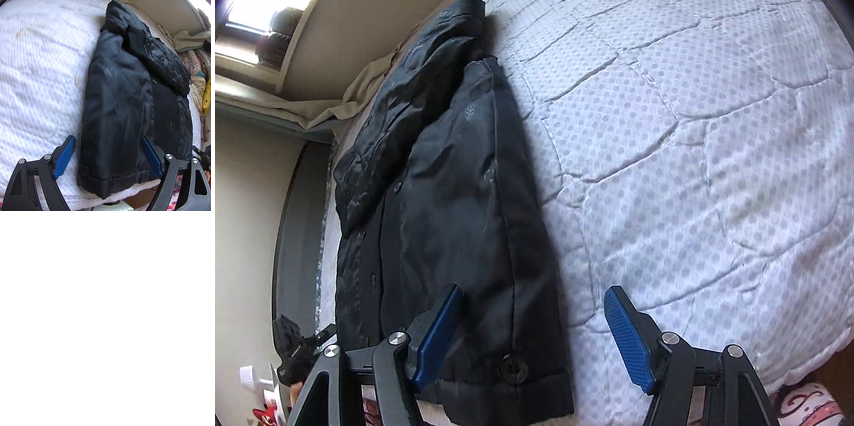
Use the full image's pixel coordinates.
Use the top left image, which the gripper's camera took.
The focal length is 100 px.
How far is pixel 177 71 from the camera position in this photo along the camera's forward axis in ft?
0.910

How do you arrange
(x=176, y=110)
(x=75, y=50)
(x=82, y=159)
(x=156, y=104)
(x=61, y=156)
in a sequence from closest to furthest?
(x=61, y=156) → (x=82, y=159) → (x=75, y=50) → (x=156, y=104) → (x=176, y=110)

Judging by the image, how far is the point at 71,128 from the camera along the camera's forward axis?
118 mm

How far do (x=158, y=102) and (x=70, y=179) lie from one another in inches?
8.67

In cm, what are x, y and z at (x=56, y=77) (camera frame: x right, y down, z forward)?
(-6.9, -3.9, 12.3)

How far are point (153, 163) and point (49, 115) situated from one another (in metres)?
0.123

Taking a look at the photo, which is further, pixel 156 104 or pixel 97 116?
pixel 156 104

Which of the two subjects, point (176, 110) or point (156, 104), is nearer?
point (156, 104)

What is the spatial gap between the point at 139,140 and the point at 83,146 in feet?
0.300

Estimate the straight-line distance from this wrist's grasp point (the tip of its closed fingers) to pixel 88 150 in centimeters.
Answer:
4.0

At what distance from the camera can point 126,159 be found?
0.382 ft

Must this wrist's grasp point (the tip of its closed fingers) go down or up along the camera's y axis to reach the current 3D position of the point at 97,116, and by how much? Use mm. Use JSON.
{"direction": "up", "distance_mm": 30}

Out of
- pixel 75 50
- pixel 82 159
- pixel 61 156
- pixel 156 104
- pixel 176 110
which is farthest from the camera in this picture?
pixel 176 110

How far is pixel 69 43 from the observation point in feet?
0.483

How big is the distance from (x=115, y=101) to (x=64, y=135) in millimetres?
74

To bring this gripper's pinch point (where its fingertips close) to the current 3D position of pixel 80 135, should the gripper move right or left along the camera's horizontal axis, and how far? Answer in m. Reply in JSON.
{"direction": "left", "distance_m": 0.034}

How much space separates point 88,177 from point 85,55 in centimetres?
18.2

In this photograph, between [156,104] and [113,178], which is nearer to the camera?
[113,178]

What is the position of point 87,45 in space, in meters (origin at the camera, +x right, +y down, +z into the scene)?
(-0.036, -0.116, 0.166)

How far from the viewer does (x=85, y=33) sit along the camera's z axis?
17.4cm

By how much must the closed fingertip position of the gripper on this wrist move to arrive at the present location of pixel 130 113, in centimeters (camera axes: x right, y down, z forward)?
(3.2, -3.1, 0.6)

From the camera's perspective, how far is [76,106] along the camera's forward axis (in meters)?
0.129

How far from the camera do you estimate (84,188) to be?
0.087 metres

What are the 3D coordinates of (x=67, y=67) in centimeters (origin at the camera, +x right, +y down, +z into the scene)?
(-5.8, -5.7, 13.6)

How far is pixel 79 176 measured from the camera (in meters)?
0.092

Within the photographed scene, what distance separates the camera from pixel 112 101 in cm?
11.0

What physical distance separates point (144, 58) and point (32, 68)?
0.724 feet
